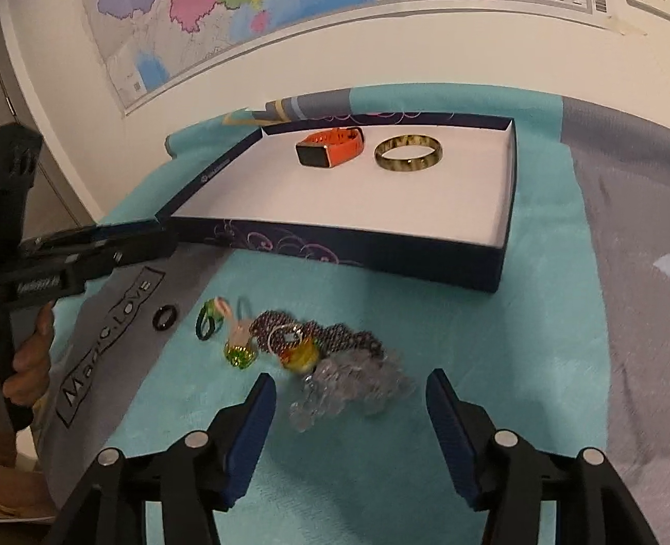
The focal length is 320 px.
Operator: Estimate how far the orange watch located at x=329, y=149 lies from the dark shallow tray located at x=358, y=248 in the physical scene.
Robot: Approximately 143 millimeters.
Operator: I want the one farther from the camera, the dark shallow tray located at x=358, y=248 or the orange watch located at x=329, y=149.
Robot: The orange watch.
Operator: How far into the scene is the point at x=337, y=184, counting from the camera?
Robot: Approximately 265 millimeters.
Operator: Check whether the distance from the camera to the point at x=97, y=246 is below 70 millimeters.
Robot: No.
Operator: Find the real distance, not the image one, between the point at x=464, y=295 and the point at x=97, y=246.
Robot: Approximately 202 millimeters.
Operator: Measure the point at x=134, y=384 to the point at x=138, y=496, straight line.
Robot: Approximately 147 millimeters.
